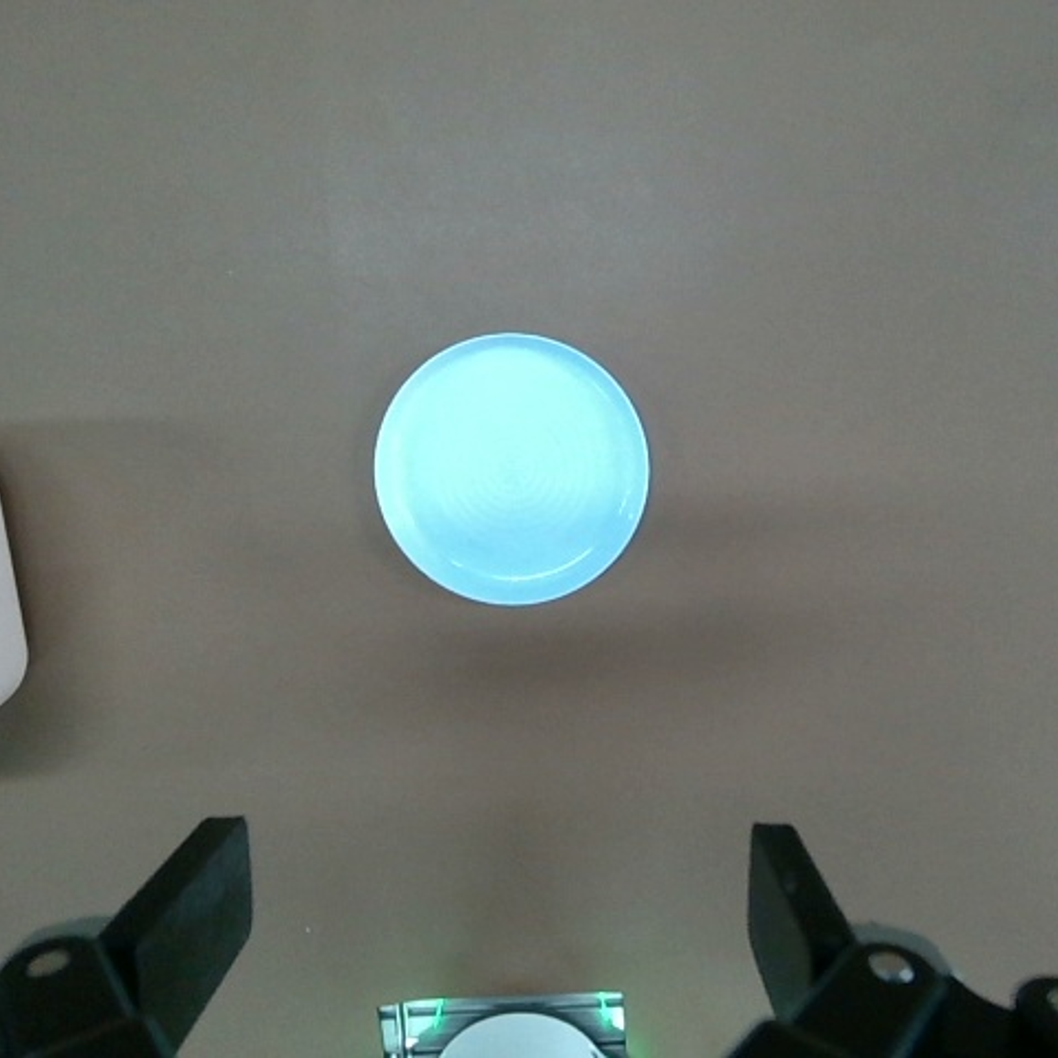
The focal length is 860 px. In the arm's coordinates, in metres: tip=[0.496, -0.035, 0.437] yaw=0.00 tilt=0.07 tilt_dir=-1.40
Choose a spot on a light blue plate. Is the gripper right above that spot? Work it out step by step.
Light blue plate: at (512, 450)
Where the gripper would land: (535, 500)
Offset right in the picture: about -0.015 m
Offset up in the picture: about 0.035 m
Picture right, in the arm's axes = (cos(yaw), sin(yaw)) = (cos(0.00), sin(0.00)) = (1.000, 0.000)
Picture up, in the arm's axes = (-sin(yaw), cos(yaw)) = (0.000, 1.000)
Move = offset right * picture right + offset up * picture up = -0.015 * (1.000, 0.000) + 0.035 * (0.000, 1.000) = (-0.015, 0.035) m
Target = tip + move = (0.496, -0.035) + (-0.015, 0.035) = (0.481, 0.000) m
Length of the move = sqrt((-0.015)^2 + 0.035^2) = 0.038 m
Lined up (within 0.02 m)? 0.038 >= 0.02, so no
